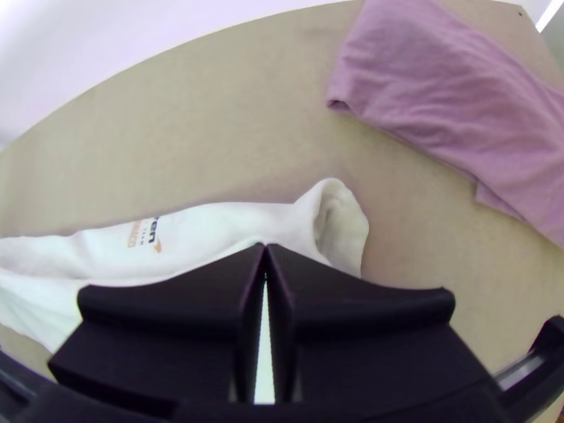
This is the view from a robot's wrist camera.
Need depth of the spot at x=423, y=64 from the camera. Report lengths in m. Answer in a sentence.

Relative to the camera, the spot at x=423, y=64 sits at a depth of 0.167 meters.

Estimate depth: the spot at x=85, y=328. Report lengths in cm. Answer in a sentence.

From where the picture was taken, the spot at x=85, y=328 is about 3.6 centimeters away.

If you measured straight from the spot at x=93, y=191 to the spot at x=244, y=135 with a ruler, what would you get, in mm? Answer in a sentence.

The actual distance between the spot at x=93, y=191 and the spot at x=244, y=135 is close to 191 millimeters.

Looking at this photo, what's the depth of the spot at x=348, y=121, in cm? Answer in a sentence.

Measured from the camera, the spot at x=348, y=121 is 20.6 centimeters away.

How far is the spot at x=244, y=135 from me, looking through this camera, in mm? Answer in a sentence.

The spot at x=244, y=135 appears at a camera distance of 222 millimeters.

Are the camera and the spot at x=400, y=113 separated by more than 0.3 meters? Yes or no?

no

